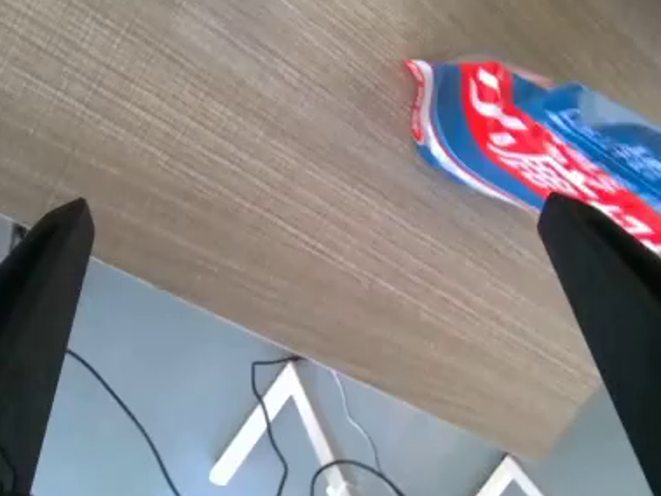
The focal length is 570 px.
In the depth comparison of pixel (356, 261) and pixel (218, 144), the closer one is pixel (218, 144).
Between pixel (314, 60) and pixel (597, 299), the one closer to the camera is pixel (597, 299).
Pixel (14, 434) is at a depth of 7.9 centimetres.
